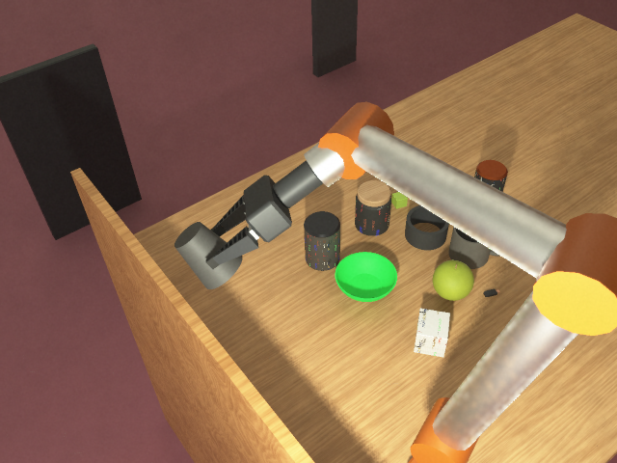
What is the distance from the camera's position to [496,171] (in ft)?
4.513

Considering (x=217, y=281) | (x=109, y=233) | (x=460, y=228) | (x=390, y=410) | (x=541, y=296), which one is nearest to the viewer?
(x=541, y=296)

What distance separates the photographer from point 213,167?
2.803 meters

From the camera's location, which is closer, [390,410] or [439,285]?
[390,410]

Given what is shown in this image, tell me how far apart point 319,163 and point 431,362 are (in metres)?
0.510

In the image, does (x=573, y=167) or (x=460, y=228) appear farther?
(x=573, y=167)

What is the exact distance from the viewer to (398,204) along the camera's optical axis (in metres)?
1.467

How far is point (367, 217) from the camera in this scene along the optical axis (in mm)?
1375

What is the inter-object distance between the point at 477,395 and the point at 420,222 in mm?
728

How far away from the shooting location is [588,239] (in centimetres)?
56.0

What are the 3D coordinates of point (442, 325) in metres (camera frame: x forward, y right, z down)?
(1.179, 0.246, 0.172)

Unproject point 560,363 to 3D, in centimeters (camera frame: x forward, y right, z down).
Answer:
(118.7, 46.4, 24.2)

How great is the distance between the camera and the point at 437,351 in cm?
119.2

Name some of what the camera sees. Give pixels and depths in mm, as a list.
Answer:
- cup (201, 250): 908 mm
- bowl (365, 276): 1337 mm
- box (432, 332): 1170 mm

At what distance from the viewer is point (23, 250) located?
8.169 feet

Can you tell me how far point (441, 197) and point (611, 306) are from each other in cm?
22.3

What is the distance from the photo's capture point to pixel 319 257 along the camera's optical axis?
1319 millimetres

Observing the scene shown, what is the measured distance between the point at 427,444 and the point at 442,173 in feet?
1.245
